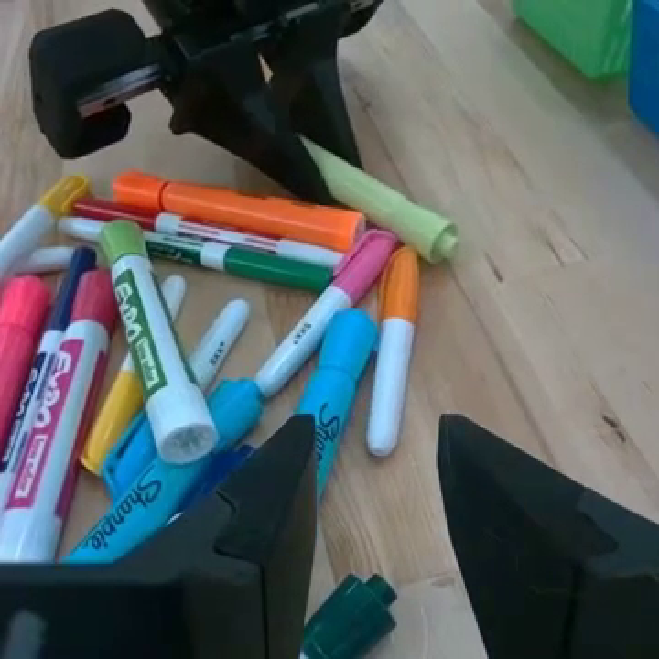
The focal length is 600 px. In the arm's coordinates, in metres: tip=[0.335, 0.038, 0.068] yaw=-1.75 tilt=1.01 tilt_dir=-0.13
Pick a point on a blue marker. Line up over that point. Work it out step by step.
Blue marker: pixel (319, 392)
Going straight down, the gripper lands at: (381, 568)
Error right in the image ~ -0.017 m
Error up in the image ~ 0.054 m
Image right, in the arm's axes = (cos(yaw), sin(yaw)) = (cos(-1.75), sin(-1.75)) = (-0.178, -0.984)
Image up, in the arm's axes = (-sin(yaw), cos(yaw)) = (0.984, -0.178)
Move = error right * image right + error up * image up = -0.017 * (-0.178, -0.984) + 0.054 * (0.984, -0.178) = (0.056, 0.007) m
Target = tip + move = (0.335, 0.038) + (0.056, 0.007) = (0.391, 0.045) m
Distance to move = sqrt(0.056**2 + 0.007**2) = 0.056 m
Already lined up (within 0.02 m)? 0.056 >= 0.02, so no
